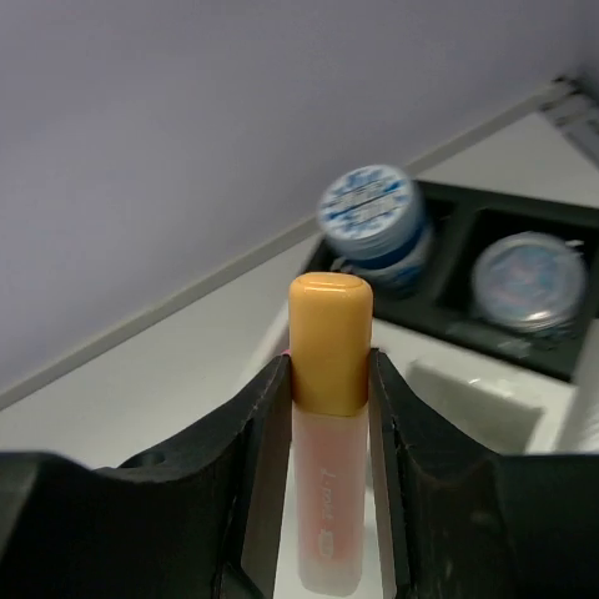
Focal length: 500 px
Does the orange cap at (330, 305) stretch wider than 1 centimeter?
Yep.
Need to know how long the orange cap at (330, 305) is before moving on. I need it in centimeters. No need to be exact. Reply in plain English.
The real-world length of the orange cap at (330, 305) comes to approximately 4 centimeters.
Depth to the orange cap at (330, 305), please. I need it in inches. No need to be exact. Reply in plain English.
The orange cap at (330, 305) has a depth from the camera of 5 inches.
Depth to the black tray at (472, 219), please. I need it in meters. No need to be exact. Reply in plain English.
The distance between the lens and the black tray at (472, 219) is 0.31 meters.
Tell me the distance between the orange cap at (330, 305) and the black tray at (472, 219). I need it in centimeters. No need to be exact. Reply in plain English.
Between the orange cap at (330, 305) and the black tray at (472, 219), the distance is 21 centimeters.
